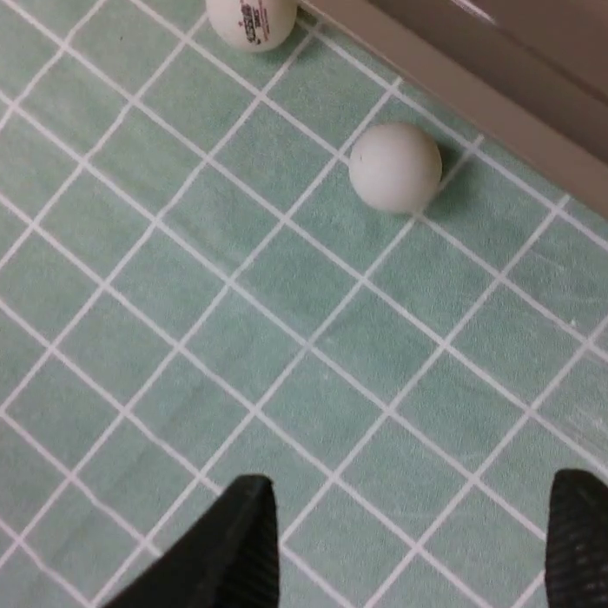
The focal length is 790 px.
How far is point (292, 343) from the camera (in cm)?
35.9
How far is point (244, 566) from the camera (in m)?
0.100
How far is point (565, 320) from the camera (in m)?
0.345
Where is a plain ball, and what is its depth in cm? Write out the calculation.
Pixel: (394, 155)
Edges: (349, 168), (441, 168)
Size in the image = 441 − 349 = 92 px
True size ≈ 3.9 cm
Distance = focal length × true size / size in the image = 790 × 3.9 / 92 = 33.5 cm
